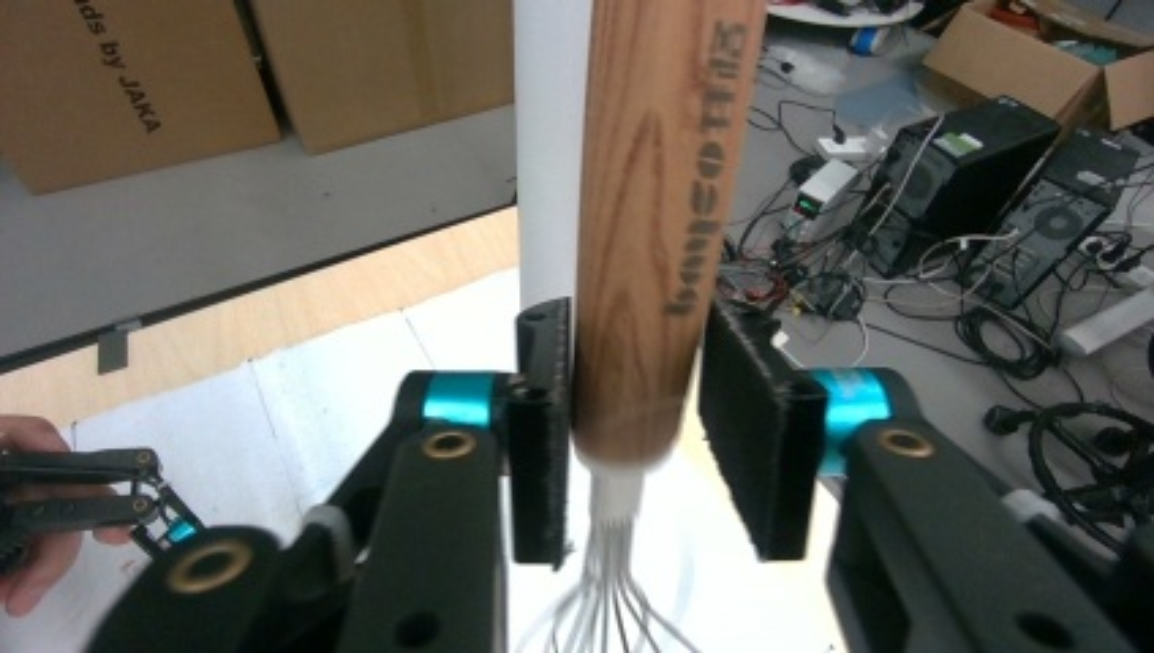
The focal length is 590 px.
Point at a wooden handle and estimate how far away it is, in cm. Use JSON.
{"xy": [676, 47], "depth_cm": 7.3}
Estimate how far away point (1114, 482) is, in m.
1.04
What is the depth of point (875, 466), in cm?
6.4
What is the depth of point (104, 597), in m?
0.36
